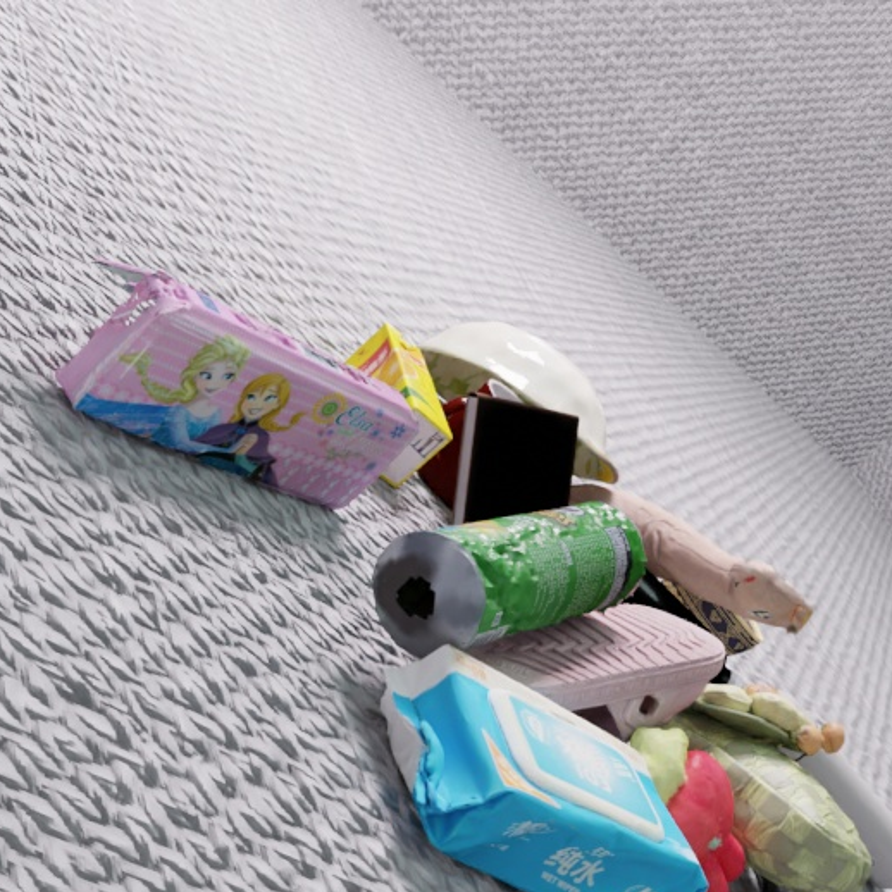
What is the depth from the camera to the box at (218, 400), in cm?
90.3
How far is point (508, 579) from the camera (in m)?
0.900
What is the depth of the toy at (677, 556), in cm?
132.4
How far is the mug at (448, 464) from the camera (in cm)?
118.8
